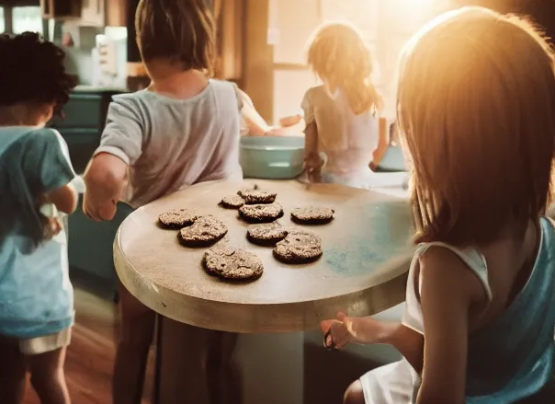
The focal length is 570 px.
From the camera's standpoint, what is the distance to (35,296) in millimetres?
1048

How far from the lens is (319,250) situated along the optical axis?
0.84m

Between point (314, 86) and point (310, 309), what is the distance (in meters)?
0.80

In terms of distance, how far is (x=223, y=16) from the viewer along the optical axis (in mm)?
1157

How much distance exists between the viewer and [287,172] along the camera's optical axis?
135 cm

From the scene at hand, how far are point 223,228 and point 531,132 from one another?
0.50 meters

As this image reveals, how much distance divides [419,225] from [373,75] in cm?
86

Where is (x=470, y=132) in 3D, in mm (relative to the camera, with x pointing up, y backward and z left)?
(70, -576, -194)

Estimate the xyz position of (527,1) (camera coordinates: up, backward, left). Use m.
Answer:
(0.34, -0.95, -0.42)

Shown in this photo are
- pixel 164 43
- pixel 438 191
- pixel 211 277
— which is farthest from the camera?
pixel 164 43

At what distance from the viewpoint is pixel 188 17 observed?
1.05 meters

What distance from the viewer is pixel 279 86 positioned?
143cm

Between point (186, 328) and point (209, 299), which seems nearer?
point (209, 299)

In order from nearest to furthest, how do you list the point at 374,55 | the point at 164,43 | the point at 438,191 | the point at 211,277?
1. the point at 438,191
2. the point at 211,277
3. the point at 164,43
4. the point at 374,55

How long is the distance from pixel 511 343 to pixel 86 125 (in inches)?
31.7

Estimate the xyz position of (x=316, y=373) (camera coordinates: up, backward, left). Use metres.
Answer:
(-0.34, -1.14, -0.08)

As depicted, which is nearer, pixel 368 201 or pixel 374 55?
pixel 368 201

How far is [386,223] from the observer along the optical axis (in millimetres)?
1001

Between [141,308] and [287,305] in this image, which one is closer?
[287,305]

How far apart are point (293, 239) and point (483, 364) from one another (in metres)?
0.33

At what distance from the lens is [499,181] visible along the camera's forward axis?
0.60 meters

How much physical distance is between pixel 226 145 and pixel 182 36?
0.76 feet

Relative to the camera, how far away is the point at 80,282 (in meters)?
1.11
